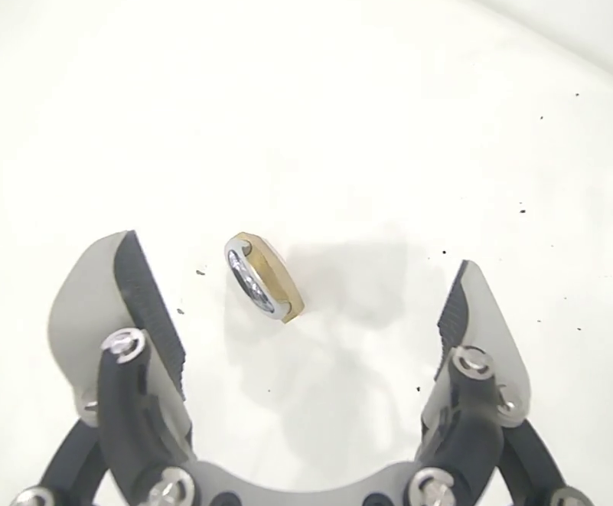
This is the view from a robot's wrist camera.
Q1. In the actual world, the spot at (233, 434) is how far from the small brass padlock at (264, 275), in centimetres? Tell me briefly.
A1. The spot at (233, 434) and the small brass padlock at (264, 275) sit about 9.7cm from each other.

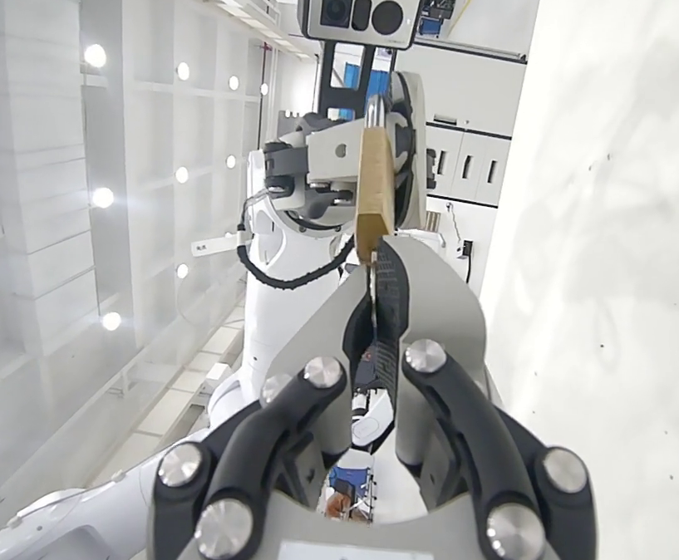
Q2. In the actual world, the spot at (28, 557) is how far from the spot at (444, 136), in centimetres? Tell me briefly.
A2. The spot at (28, 557) and the spot at (444, 136) sit about 213.0cm from each other.

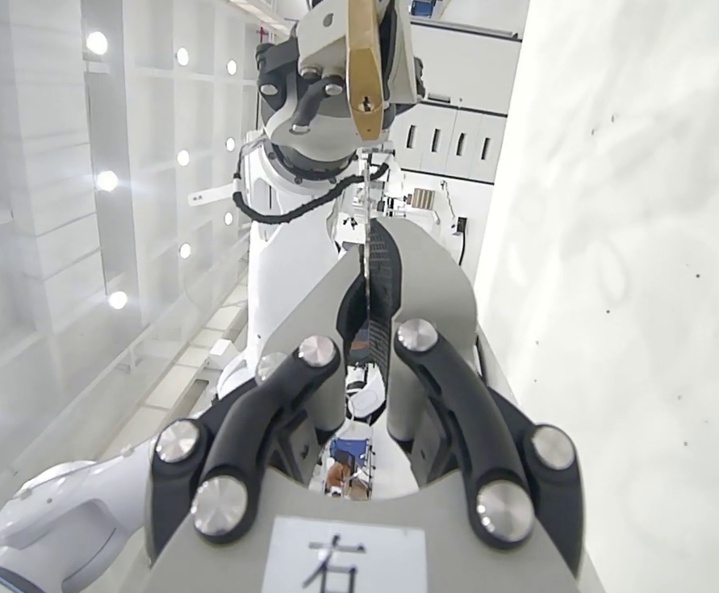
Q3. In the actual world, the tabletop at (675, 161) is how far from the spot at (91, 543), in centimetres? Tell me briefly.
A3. The tabletop at (675, 161) and the spot at (91, 543) sit about 67.7cm from each other.

